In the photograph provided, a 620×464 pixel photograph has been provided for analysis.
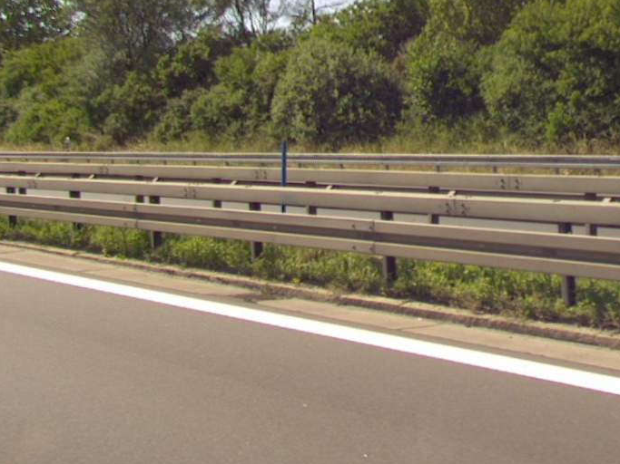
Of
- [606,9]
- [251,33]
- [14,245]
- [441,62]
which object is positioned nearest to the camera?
[14,245]

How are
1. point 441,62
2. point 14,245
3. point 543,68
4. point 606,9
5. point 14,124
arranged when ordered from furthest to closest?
point 14,124 → point 441,62 → point 543,68 → point 606,9 → point 14,245

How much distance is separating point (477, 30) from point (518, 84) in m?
5.11

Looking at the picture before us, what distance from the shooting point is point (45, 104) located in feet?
188

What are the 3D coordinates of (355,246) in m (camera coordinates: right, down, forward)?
(0.43, 0.13, 8.40)

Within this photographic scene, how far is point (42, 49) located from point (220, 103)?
24.6 metres

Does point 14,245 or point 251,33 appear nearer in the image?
point 14,245

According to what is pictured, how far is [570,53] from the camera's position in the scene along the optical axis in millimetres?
27404

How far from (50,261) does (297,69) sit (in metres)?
27.9

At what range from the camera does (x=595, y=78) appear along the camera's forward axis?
2638 centimetres

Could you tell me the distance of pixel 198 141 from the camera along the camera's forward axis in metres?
42.6

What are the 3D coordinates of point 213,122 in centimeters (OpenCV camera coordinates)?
(-425, -482, 4126)

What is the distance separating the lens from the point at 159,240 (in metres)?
11.6

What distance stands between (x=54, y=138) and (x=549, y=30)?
33.2 m

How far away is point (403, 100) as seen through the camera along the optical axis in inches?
1337

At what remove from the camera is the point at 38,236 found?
13.8m

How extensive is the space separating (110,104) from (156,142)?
5.19m

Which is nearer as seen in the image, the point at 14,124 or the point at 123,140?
the point at 123,140

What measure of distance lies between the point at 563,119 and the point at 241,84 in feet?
57.9

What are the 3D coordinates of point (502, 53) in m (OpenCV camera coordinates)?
(6.71, -6.02, 30.59)

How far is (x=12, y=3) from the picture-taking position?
222 feet

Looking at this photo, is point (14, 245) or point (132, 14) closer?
point (14, 245)

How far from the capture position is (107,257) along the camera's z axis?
11930mm
